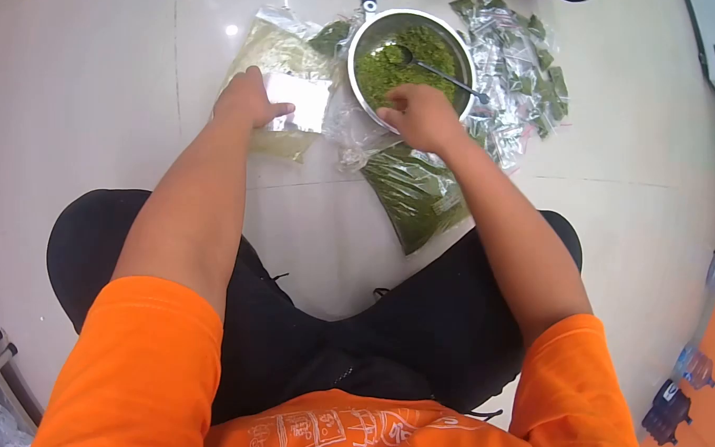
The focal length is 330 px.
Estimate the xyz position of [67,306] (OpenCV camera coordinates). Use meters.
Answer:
(-0.297, 0.080, 0.228)

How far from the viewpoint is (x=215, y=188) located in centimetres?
25.9

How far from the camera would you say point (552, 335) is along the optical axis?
0.855 ft

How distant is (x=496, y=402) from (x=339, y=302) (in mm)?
373

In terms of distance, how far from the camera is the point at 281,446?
0.17 m

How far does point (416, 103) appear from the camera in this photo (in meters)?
0.37

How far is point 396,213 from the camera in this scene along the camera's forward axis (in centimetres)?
59.9

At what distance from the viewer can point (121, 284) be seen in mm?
156

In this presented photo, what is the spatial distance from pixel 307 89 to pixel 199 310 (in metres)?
0.46

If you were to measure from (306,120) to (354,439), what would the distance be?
48.4 centimetres

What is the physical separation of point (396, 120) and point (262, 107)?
187mm

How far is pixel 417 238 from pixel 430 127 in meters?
0.30

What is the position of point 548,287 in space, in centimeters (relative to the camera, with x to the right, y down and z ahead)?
(19.6, 5.9, 28.3)

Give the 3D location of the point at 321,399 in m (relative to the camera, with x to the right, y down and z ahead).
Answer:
(-0.035, 0.190, 0.313)

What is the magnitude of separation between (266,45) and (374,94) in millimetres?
207

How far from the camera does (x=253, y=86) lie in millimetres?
431

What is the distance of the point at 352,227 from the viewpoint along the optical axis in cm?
62.4

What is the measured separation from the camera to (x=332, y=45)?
0.51m
